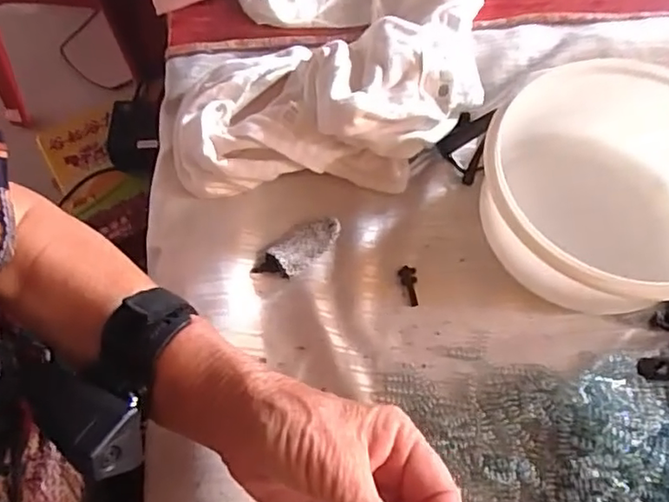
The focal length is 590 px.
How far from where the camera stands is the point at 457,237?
1.402ft

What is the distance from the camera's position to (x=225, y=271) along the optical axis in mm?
394

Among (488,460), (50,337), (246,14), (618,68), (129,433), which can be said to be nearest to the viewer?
(129,433)

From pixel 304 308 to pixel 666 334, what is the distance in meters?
0.235

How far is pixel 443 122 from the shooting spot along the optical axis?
431 mm

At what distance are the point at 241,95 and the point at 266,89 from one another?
2.2cm

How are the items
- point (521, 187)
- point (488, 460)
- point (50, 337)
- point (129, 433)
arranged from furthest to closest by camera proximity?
point (521, 187), point (488, 460), point (50, 337), point (129, 433)

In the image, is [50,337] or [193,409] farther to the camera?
[50,337]

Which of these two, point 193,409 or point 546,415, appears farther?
point 546,415

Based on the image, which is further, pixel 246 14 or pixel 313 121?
pixel 246 14

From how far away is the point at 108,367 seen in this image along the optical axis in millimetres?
289

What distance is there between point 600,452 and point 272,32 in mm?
403

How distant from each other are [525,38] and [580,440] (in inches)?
12.33

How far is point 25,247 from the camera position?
310mm

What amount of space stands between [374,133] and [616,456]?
24.3 cm

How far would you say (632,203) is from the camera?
1.408ft

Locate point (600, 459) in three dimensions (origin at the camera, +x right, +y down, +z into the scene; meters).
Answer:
(0.151, 0.118, 0.342)

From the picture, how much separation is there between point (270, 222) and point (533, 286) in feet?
0.603

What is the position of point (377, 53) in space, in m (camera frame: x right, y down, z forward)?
(0.030, -0.140, 0.418)

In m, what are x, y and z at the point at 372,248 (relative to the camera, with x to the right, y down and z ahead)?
(0.027, -0.002, 0.417)

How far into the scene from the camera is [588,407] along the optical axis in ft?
1.173

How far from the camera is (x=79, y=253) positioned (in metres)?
0.316

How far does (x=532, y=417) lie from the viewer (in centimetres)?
36.4
